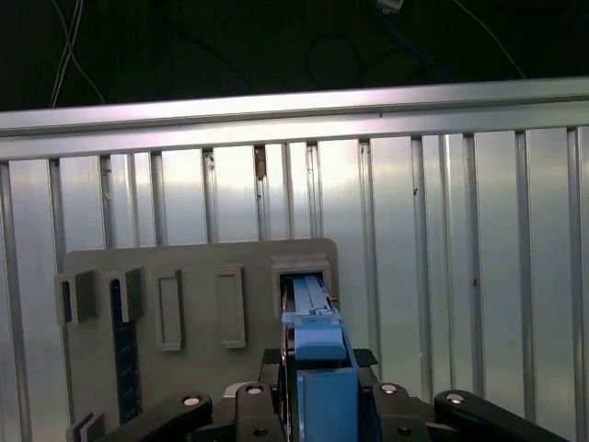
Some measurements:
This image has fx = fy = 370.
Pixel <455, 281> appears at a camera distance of 11.0 inches.
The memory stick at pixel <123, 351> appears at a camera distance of 10.1 inches.
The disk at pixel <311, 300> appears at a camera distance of 6.8 inches.
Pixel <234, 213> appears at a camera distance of 11.0 inches.
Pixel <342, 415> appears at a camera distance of 4.7 inches.
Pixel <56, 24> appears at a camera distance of 43.4 inches.
